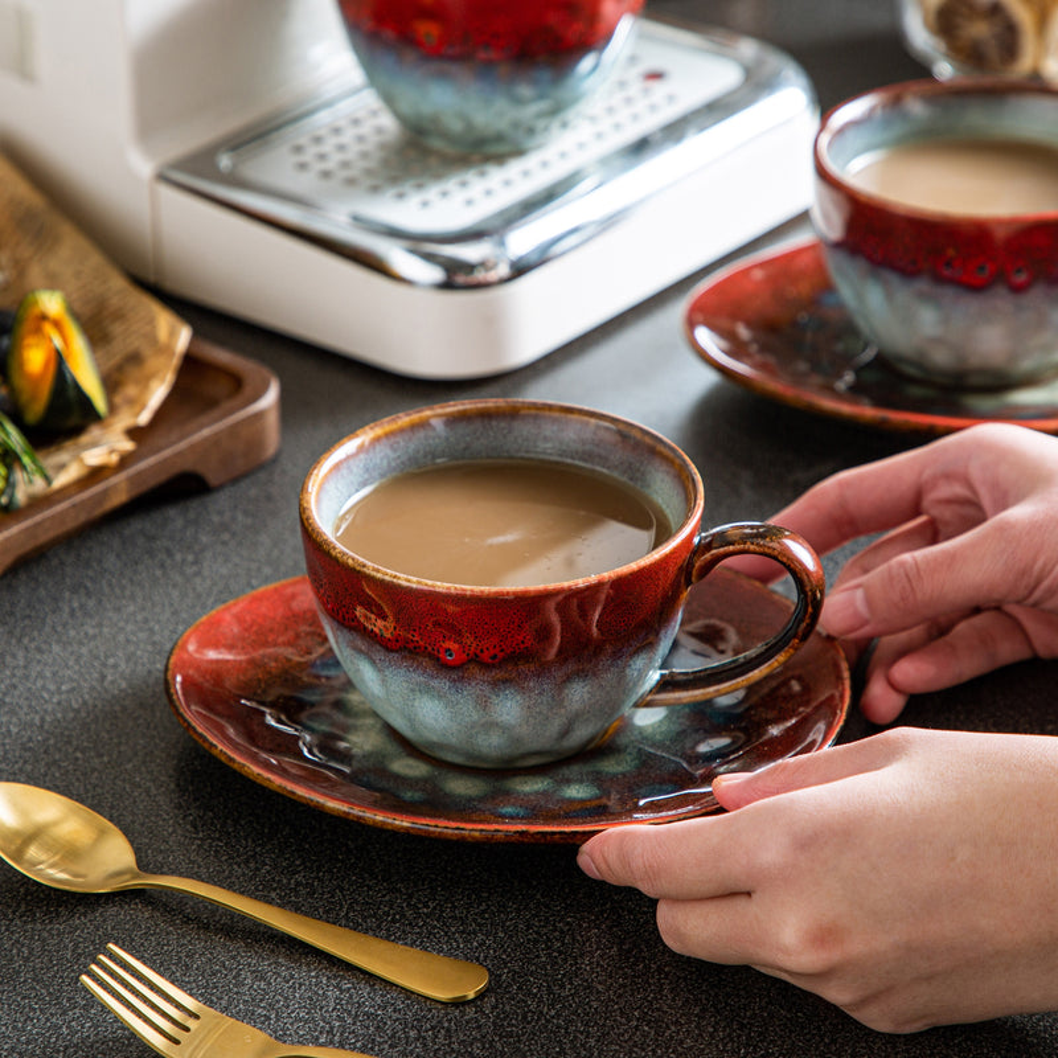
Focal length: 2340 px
Query: How far is the ceramic saucer seen at (398, 787) located from the perforated metal grate seen at (462, 184)? No need to be exact.
Result: 29 cm or so.
Query: the camera and the ceramic coffee cup seen at (530, 630) more than 20 cm apart? Return a boolean.
Result: true
Query: What's the length of the vector from the spoon handle seen at (349, 943) to the metal drip tray seen at (504, 195)? No need to be exact.
Result: roughly 32 cm
